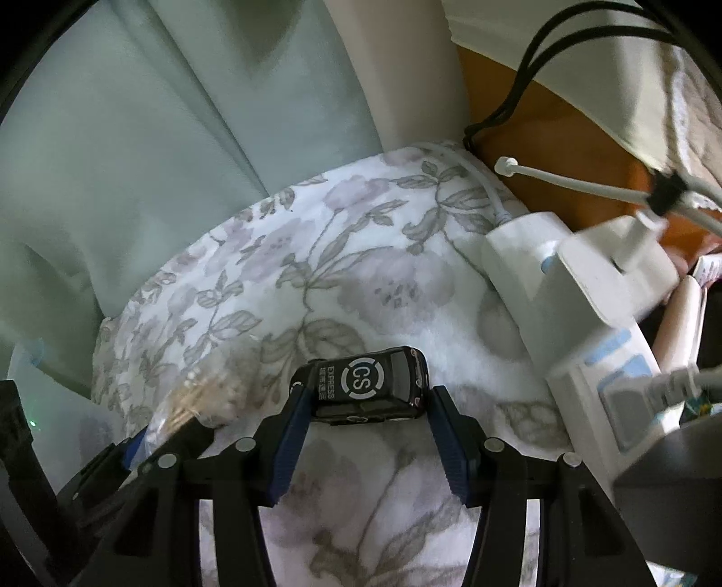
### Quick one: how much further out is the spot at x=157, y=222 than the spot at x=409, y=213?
Close to 5.2 centimetres.

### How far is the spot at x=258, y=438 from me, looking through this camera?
I'd say 8.1 centimetres.

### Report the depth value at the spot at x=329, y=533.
I'd estimate 10.9 centimetres.

